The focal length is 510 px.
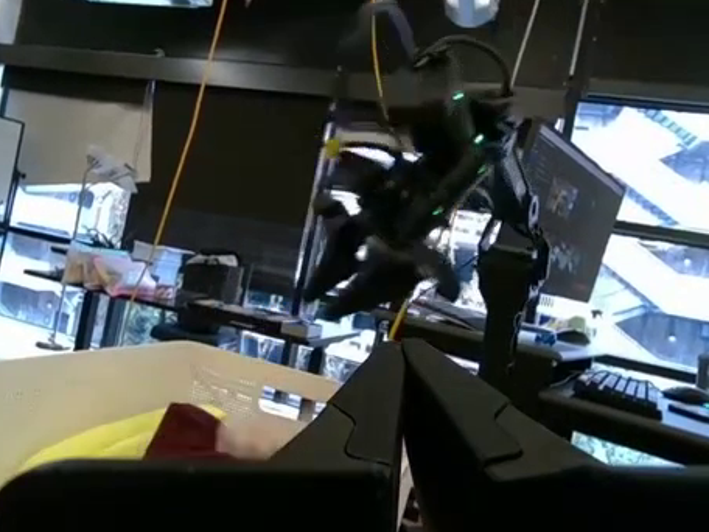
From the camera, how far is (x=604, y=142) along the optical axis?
3.29 m

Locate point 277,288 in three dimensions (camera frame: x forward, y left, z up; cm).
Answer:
(344.0, 53.0, -15.6)

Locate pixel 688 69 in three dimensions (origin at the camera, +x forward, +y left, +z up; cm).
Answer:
(309.0, -202.0, 119.2)

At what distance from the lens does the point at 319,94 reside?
3.51m

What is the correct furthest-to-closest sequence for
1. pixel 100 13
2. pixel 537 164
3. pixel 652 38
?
pixel 100 13, pixel 652 38, pixel 537 164

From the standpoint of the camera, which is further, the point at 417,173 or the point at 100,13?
the point at 100,13

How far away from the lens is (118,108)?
377.7 cm

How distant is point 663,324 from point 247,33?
3.45 meters

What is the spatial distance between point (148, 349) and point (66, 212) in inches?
151.16

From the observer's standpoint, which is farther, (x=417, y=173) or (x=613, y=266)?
(x=613, y=266)

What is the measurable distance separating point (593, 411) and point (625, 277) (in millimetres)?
2597

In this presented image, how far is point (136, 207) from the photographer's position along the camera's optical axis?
3683mm

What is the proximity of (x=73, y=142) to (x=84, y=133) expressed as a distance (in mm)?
114

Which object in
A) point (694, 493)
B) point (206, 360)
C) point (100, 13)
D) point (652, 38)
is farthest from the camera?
point (100, 13)

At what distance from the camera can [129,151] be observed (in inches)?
146.57

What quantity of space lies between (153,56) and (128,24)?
0.39m

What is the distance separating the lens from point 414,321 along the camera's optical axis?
1.28 m

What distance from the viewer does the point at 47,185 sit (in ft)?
12.54

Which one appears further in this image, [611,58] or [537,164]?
[611,58]

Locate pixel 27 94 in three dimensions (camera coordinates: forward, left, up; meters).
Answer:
(3.946, 2.615, 1.371)

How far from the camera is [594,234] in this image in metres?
1.47

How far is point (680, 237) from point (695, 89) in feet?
2.93

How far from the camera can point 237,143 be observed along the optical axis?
358.9 cm
